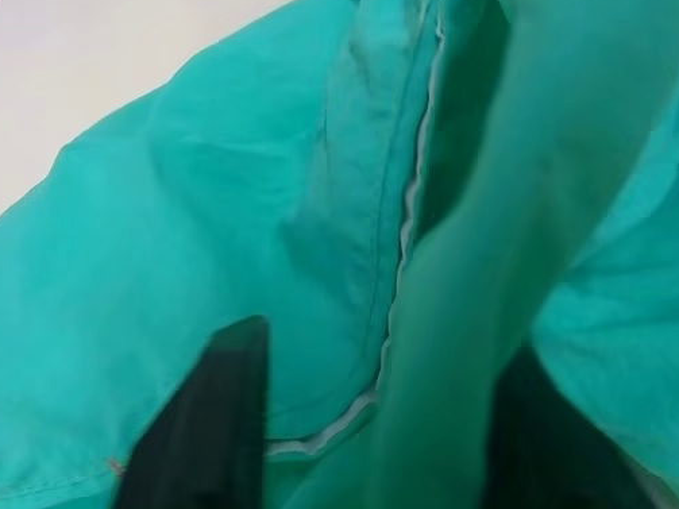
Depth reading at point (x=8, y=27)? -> 10.2in.
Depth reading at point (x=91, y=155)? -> 6.7in.
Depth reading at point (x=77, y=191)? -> 6.5in.
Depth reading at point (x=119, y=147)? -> 6.4in.
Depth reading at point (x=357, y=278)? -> 4.3in.
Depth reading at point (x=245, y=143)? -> 5.9in.
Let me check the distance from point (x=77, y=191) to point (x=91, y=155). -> 0.5in.
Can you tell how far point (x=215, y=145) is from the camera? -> 6.0in.
